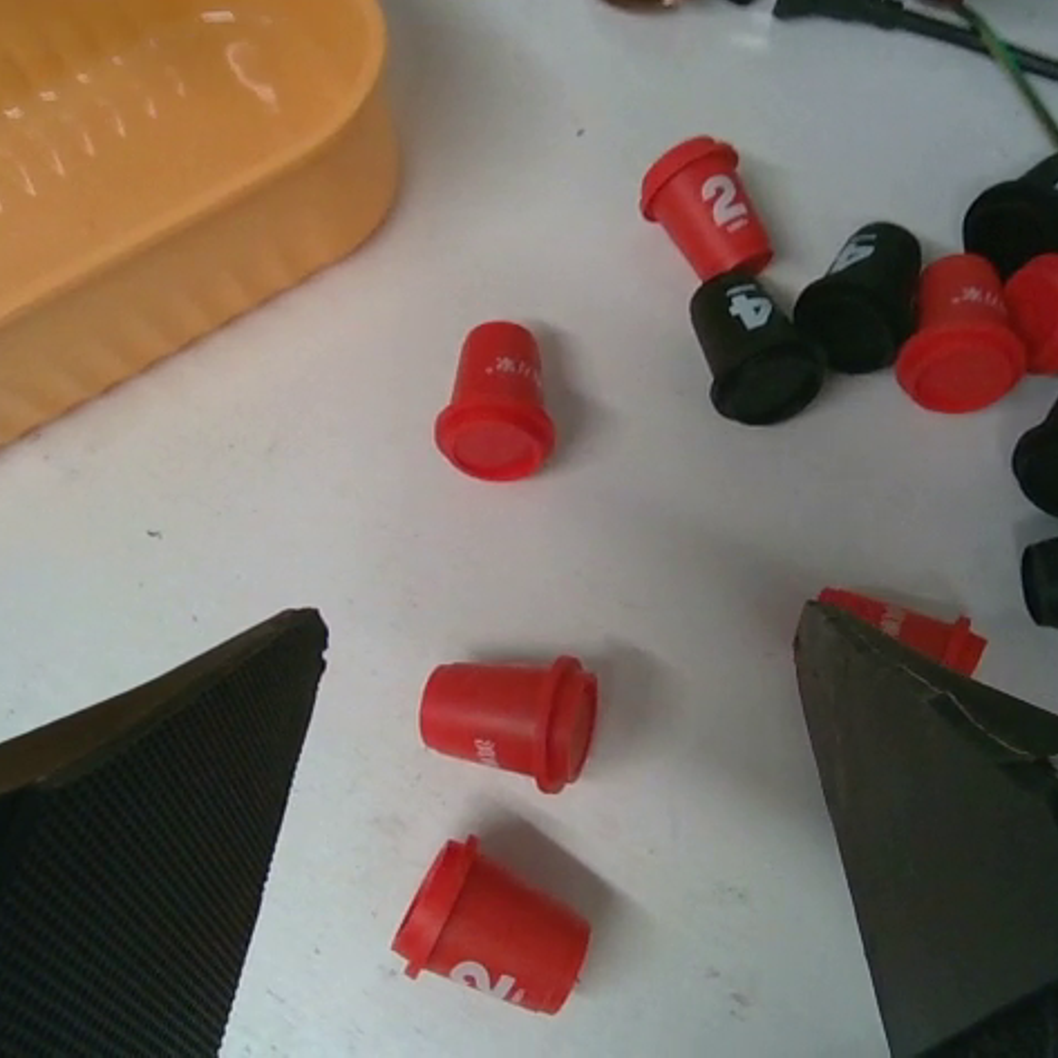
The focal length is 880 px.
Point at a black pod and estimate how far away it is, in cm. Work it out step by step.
Location: (768, 370)
Endpoints: (692, 297), (797, 410)
Size in the image = sqrt((797 - 692)**2 + (410 - 297)**2) = 154 px
Physical size ~ 4.8 cm
Distance from the camera = focal length * physical size / size in the image = 880 * 4.8 / 154 = 27.4 cm
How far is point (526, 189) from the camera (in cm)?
32.0
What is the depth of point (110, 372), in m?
0.290
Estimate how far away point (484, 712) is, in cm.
23.1
